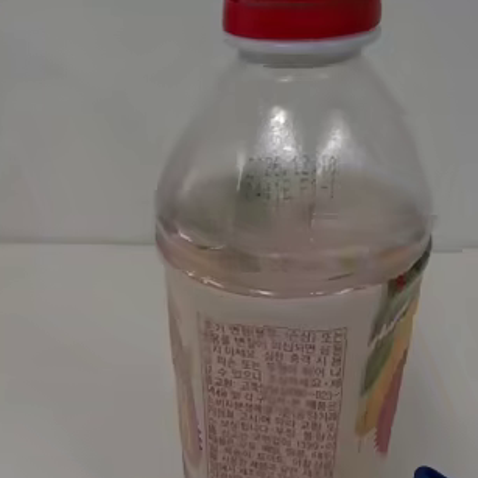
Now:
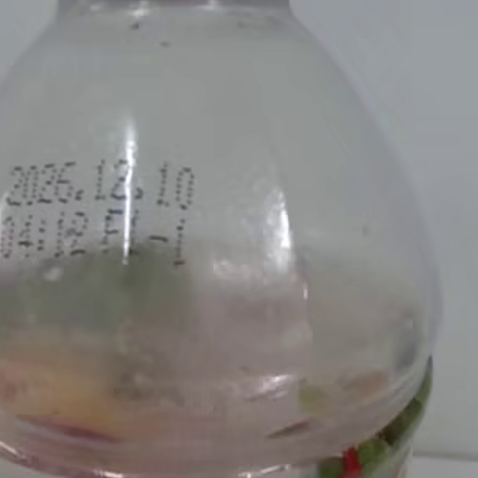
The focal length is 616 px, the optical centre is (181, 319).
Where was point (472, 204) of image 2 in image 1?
out of view
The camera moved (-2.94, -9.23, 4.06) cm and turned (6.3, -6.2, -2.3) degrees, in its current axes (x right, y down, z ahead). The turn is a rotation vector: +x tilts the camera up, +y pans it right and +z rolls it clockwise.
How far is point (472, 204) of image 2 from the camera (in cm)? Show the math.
Match in image 1: out of view, so can't triangulate
Depth by eye ~ 29.8 cm
